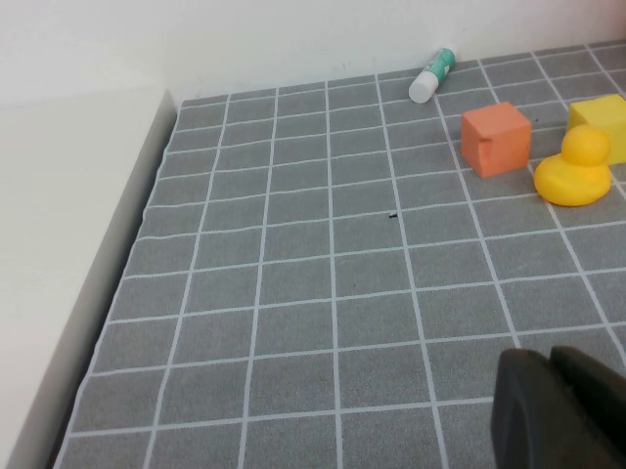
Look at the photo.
<question>I'd like to know the width of the orange cube at pixel (496, 131). I need it in inches. Round it.</question>
<answer>~2 inches</answer>
<question>What's the range from the camera to the orange cube at pixel (496, 131)? I need it in inches. Round it.</question>
<answer>~17 inches</answer>
<question>camera to the yellow duck at pixel (572, 178) distance pls
I need it in inches. Round it.</question>
<answer>~16 inches</answer>
